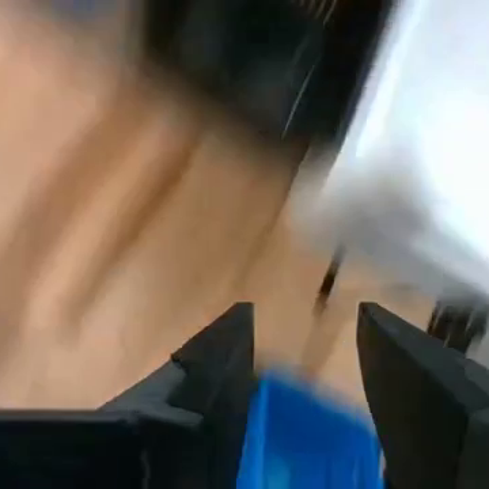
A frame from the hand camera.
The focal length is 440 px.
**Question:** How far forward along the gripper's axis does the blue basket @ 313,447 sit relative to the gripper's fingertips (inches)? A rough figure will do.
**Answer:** 8 inches

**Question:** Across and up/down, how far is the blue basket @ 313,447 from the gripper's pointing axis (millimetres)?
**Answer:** right by 26 millimetres and down by 244 millimetres

